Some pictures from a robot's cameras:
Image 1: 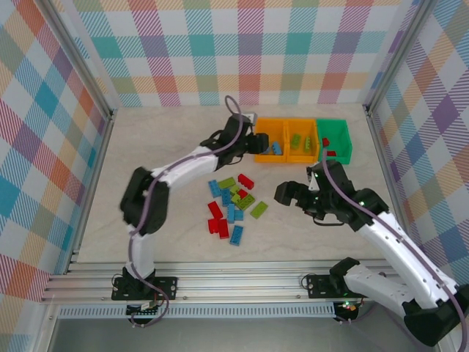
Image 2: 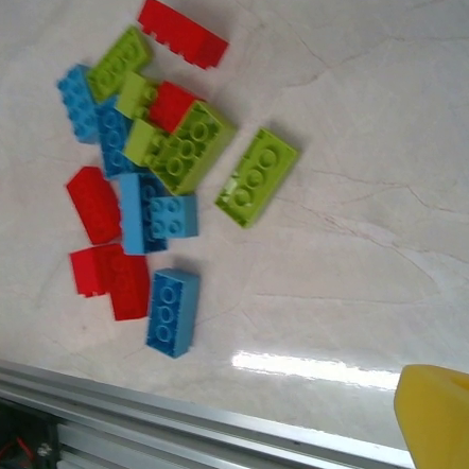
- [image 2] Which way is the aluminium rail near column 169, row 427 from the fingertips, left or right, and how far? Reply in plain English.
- The left-right offset of the aluminium rail near column 169, row 427 with respect to the end effector is 1.6 centimeters to the left.
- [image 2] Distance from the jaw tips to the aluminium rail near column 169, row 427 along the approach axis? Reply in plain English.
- In the gripper's forward direction, the gap from the tips to the aluminium rail near column 169, row 427 measures 18.6 centimeters.
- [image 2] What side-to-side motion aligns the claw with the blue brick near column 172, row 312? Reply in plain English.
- In the left-right direction, the blue brick near column 172, row 312 is displaced from the claw by 1.2 centimeters to the left.
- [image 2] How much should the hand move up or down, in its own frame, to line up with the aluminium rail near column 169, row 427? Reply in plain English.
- The end-effector-frame vertical offset from the gripper line to the aluminium rail near column 169, row 427 comes out to 24.5 centimeters down.
